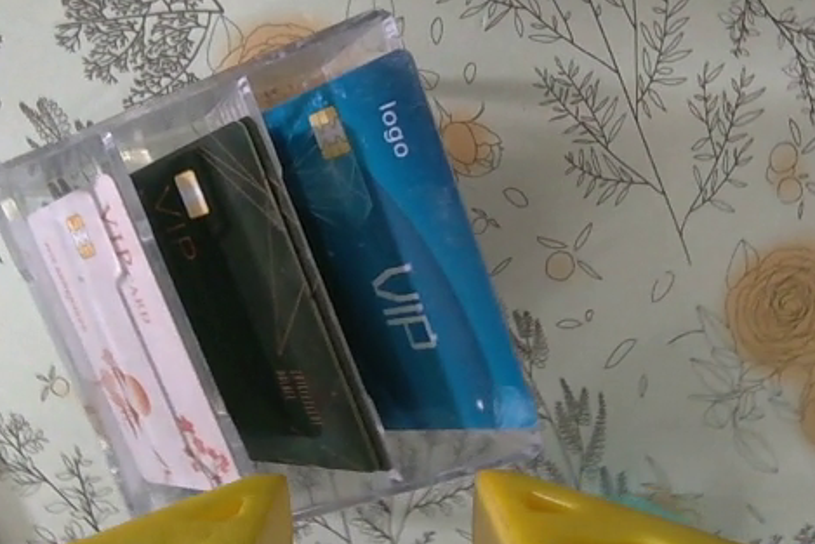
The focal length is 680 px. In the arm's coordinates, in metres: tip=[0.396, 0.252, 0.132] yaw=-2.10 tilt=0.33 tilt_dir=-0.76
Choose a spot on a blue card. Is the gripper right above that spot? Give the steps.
Blue card: pixel (398, 265)
Spot straight below the gripper: (359, 376)
Gap right in the image ~ 0.009 m
Gap up in the image ~ 0.024 m
Image right, in the arm's axes = (cos(yaw), sin(yaw)) = (cos(-2.10), sin(-2.10)) = (-0.505, -0.863)
Image up, in the arm's axes = (-sin(yaw), cos(yaw)) = (0.863, -0.505)
Move = gap right * image right + gap up * image up = 0.009 * (-0.505, -0.863) + 0.024 * (0.863, -0.505) = (0.016, -0.020) m
Goal = tip + move = (0.396, 0.252) + (0.016, -0.020) = (0.412, 0.232) m
Distance to move = sqrt(0.016**2 + (-0.020)**2) = 0.026 m
Lined up (within 0.02 m)? 0.026 >= 0.02, so no
